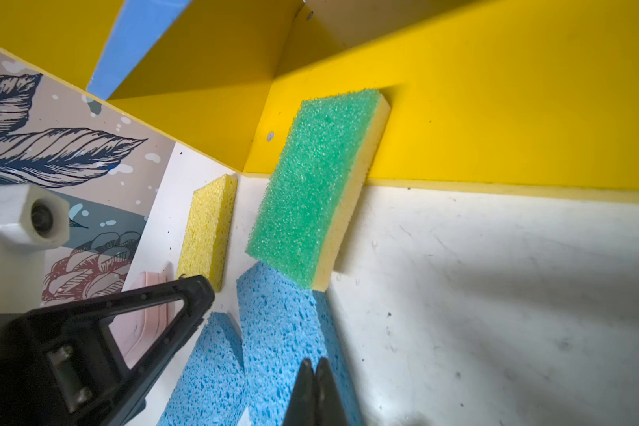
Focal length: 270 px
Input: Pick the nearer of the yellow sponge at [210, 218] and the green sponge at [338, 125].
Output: The green sponge is the nearer one.
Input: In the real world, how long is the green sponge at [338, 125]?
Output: 11 cm, roughly.
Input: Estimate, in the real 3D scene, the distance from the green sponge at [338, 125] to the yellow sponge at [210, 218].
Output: roughly 19 cm
